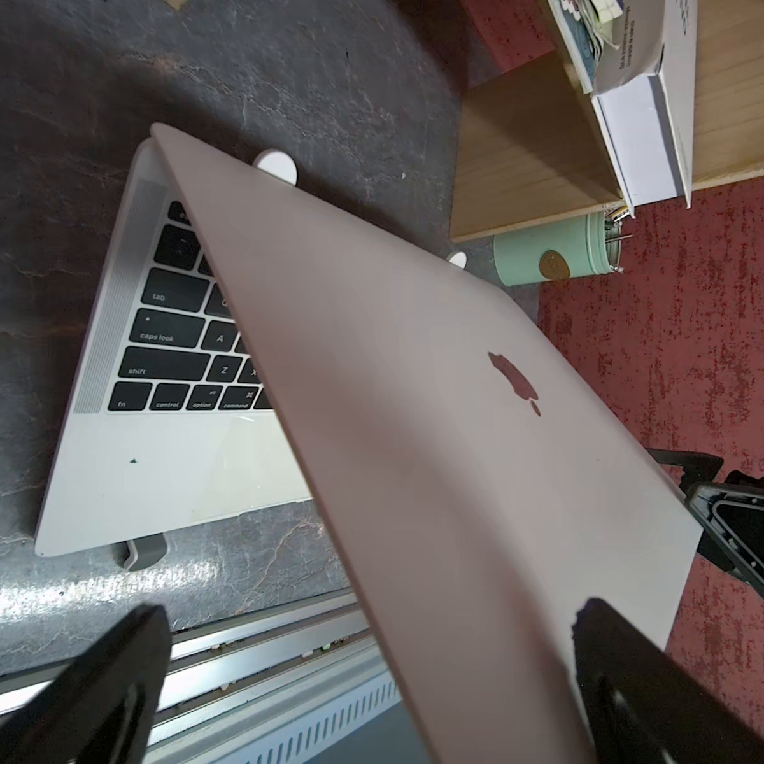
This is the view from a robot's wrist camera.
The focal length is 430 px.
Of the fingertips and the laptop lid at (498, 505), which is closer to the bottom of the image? The fingertips are closer to the bottom edge than the laptop lid at (498, 505).
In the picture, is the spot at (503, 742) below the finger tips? Yes.
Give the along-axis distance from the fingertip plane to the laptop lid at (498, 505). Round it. Around 0.04 metres to go.
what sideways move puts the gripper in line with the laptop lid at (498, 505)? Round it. Close to 0.04 metres to the right.
